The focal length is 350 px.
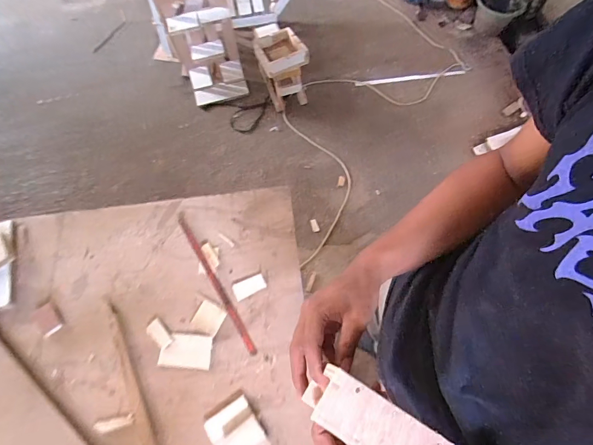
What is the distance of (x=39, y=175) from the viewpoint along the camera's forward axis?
5.538 ft

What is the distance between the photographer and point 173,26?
1.50 metres

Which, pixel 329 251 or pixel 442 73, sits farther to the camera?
pixel 442 73

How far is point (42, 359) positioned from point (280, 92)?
4.436ft

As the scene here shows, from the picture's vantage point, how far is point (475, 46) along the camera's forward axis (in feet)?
5.89

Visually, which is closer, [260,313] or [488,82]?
[260,313]

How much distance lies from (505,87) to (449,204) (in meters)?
1.64

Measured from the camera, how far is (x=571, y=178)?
239mm

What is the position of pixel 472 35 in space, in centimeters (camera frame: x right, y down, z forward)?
(91.7, -97.6, 181.7)

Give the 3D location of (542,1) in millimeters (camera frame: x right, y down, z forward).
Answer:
(1184, -1061, 1677)

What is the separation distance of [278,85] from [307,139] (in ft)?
0.90

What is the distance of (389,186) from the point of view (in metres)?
1.58

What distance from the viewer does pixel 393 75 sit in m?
1.78

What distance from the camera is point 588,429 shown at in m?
0.23

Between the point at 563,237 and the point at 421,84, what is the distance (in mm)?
1732

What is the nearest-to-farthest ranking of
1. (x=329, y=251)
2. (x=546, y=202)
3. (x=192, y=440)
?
1. (x=546, y=202)
2. (x=192, y=440)
3. (x=329, y=251)

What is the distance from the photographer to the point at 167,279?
671 millimetres

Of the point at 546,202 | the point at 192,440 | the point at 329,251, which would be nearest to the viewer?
the point at 546,202

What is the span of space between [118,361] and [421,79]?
1.78 m

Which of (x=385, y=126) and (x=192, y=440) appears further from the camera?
(x=385, y=126)

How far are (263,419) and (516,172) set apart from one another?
0.52m

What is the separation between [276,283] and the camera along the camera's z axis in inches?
26.00

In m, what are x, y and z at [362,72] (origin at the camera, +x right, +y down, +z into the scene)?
(0.340, -0.769, 1.787)
